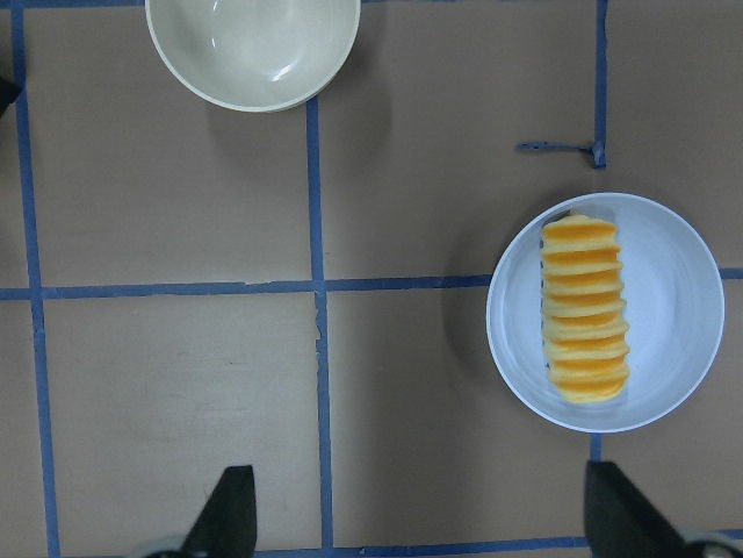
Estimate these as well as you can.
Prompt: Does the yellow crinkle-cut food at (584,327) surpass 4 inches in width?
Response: No

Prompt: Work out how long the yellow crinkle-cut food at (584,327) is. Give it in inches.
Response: Approx. 6.1 inches

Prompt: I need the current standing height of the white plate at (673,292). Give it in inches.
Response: Approx. 1.1 inches

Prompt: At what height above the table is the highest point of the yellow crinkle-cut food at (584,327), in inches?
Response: Approx. 1.6 inches

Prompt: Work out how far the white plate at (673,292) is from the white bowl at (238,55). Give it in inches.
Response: Approx. 16.4 inches

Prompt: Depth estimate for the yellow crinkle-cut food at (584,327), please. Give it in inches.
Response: Approx. 17.1 inches

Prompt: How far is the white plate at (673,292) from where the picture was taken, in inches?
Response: Approx. 18.6 inches

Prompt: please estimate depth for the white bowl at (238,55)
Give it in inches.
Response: Approx. 17.1 inches

